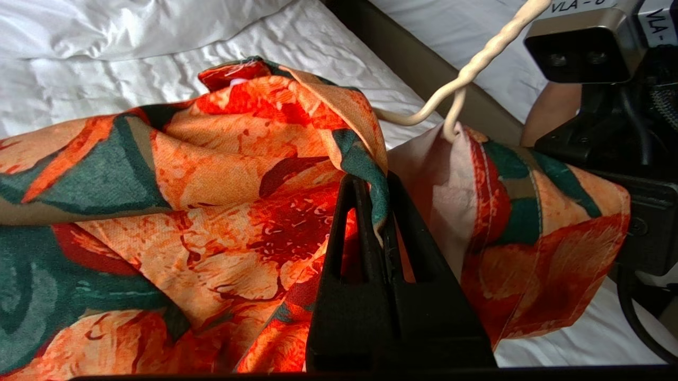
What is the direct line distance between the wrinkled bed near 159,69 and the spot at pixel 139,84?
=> 6.0 cm
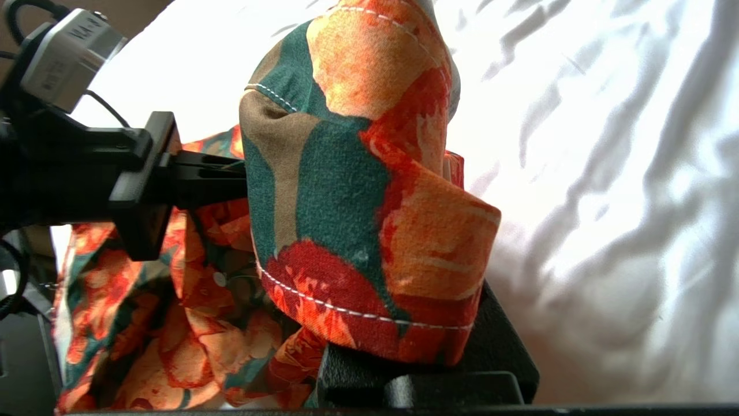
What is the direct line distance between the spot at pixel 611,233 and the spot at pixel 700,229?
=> 4.2 cm
